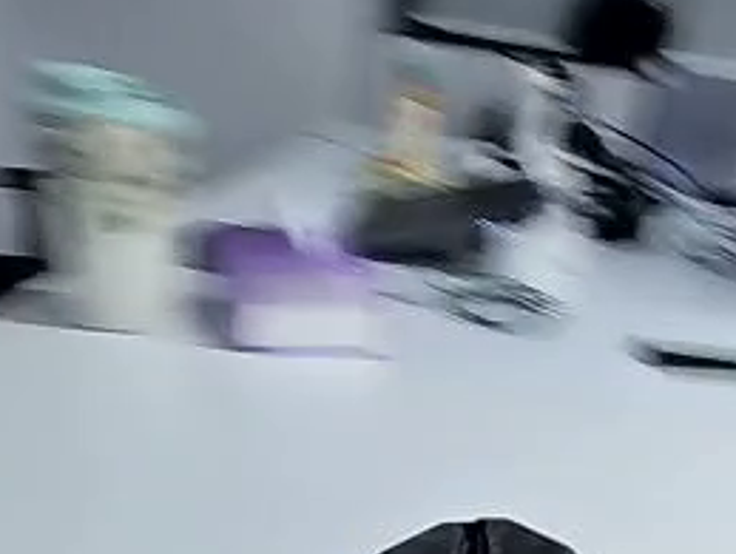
Is point 424,308 more remote from the camera than point 495,549? Answer yes or no. Yes
Which sits further from the lens, point 535,205 or point 166,117? Point 535,205, it's more distant.
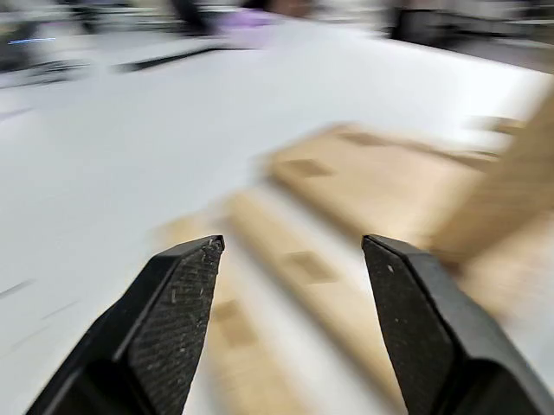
Which sits further from the lens, point 435,277 or point 4,223? Point 4,223, it's more distant.
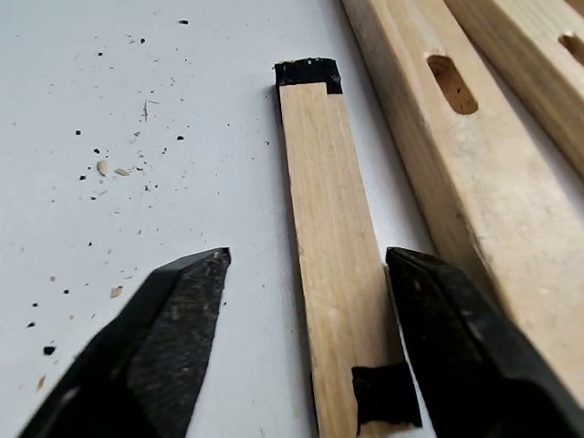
Which sits further from the lens, point 302,371 or point 94,72? Point 94,72, it's more distant.
